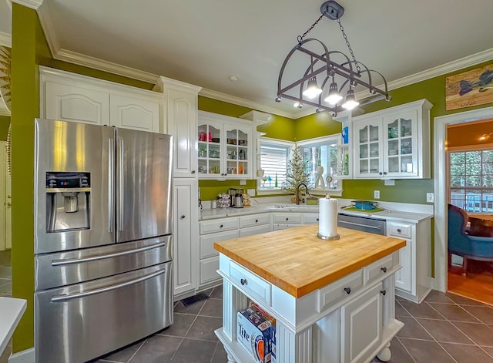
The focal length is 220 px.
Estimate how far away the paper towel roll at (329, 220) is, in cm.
165.1
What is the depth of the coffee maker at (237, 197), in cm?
353.9
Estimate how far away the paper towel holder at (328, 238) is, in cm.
165.7
